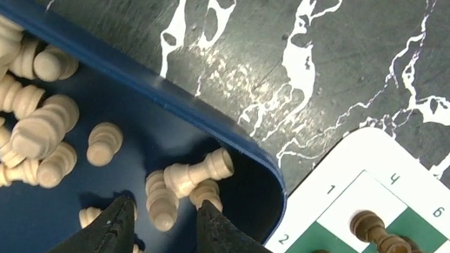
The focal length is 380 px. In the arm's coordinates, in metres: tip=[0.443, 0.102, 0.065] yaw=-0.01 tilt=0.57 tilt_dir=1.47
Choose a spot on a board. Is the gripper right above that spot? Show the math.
Board: pixel (369, 177)
Going straight down, the gripper lands at: (161, 182)
Offset right in the image ≈ 0.113 m
Offset up in the image ≈ -0.006 m
Image right, in the arm's axes = (cos(yaw), sin(yaw)) = (cos(-0.01), sin(-0.01)) = (1.000, -0.010)
Image up, in the arm's axes = (-sin(yaw), cos(yaw)) = (0.010, 1.000)
Move = offset right · image right + offset up · image up = 0.113 · (1.000, -0.010) + (-0.006) · (0.010, 1.000) = (0.113, -0.007) m
Goal = tip + move = (0.443, 0.102) + (0.113, -0.007) = (0.556, 0.095) m
Length of the move = √(0.113² + (-0.007)²) = 0.113 m
Lined up (within 0.02 m)? 0.113 ≥ 0.02, so no
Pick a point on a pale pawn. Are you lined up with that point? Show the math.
Pale pawn: pixel (185, 176)
Going straight down, the gripper lands at: (161, 182)
Offset right in the image ≈ 0.011 m
Offset up in the image ≈ 0.004 m
Image right, in the arm's axes = (cos(yaw), sin(yaw)) = (cos(-0.01), sin(-0.01)) = (1.000, -0.010)
Image up, in the arm's axes = (-sin(yaw), cos(yaw)) = (0.010, 1.000)
Move = offset right · image right + offset up · image up = 0.011 · (1.000, -0.010) + 0.004 · (0.010, 1.000) = (0.011, 0.004) m
Goal = tip + move = (0.443, 0.102) + (0.011, 0.004) = (0.454, 0.106) m
Length of the move = √(0.011² + 0.004²) = 0.012 m
Lined up (within 0.02 m)? 0.012 < 0.02, so yes
